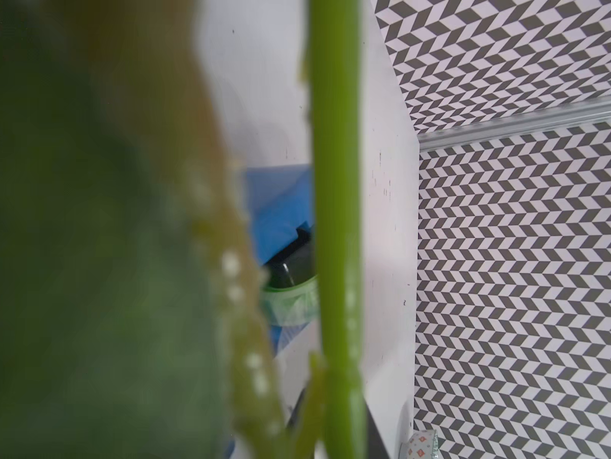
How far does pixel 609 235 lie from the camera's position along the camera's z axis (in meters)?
0.521

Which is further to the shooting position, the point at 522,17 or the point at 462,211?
the point at 462,211

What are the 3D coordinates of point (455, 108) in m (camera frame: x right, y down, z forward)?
(0.327, -0.247, 0.567)

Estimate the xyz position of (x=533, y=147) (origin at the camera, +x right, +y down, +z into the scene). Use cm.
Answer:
(50.8, -17.1, 57.7)

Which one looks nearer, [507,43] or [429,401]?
[507,43]

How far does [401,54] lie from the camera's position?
43.1 centimetres

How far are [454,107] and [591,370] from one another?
0.588m

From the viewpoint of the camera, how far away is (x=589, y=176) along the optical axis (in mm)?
537

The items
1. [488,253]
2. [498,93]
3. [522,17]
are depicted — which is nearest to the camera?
[522,17]

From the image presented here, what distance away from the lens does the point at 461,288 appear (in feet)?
2.102

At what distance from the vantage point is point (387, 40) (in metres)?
0.403

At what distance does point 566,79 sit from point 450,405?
0.704 metres

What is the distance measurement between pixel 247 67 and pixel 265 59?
20 mm

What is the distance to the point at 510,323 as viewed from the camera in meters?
0.589

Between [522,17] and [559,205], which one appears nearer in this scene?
[522,17]

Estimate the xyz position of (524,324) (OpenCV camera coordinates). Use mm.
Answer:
(496, 202, 576)

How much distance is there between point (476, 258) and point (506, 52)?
0.406m

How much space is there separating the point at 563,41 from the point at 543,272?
41.9 cm

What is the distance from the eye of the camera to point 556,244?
558 mm

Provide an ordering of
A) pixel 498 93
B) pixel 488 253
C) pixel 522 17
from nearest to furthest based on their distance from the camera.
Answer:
pixel 522 17 < pixel 498 93 < pixel 488 253

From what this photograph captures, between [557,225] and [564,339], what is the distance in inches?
9.03

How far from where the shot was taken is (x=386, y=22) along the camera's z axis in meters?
0.378

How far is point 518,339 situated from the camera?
58.1cm
